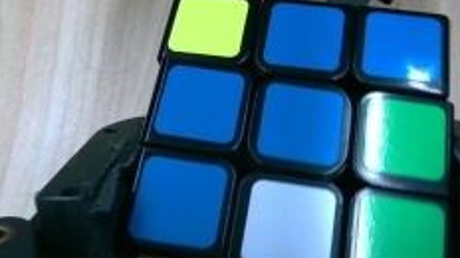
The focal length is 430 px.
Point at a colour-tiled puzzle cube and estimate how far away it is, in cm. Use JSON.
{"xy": [292, 187], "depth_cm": 7.0}
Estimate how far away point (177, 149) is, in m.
0.075
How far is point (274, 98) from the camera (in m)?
0.075
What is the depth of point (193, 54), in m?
0.080
